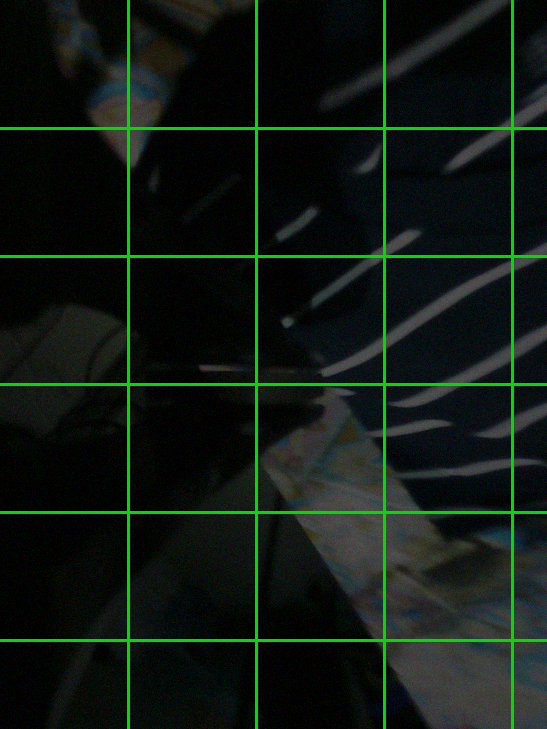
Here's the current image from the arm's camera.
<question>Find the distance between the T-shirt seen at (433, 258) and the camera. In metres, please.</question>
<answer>About 0.17 metres</answer>
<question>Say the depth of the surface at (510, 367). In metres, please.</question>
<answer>About 0.18 metres</answer>
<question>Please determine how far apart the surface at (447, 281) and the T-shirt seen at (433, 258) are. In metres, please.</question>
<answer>About 0.01 metres</answer>
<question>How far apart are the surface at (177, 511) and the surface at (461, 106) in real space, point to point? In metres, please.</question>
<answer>About 0.15 metres</answer>
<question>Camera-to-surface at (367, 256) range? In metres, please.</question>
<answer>About 0.17 metres</answer>
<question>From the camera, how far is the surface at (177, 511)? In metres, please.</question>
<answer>About 0.07 metres</answer>
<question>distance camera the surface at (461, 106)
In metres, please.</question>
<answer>About 0.14 metres</answer>
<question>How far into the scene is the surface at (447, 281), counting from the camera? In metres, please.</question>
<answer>About 0.17 metres</answer>
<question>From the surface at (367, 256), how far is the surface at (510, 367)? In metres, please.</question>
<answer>About 0.08 metres</answer>
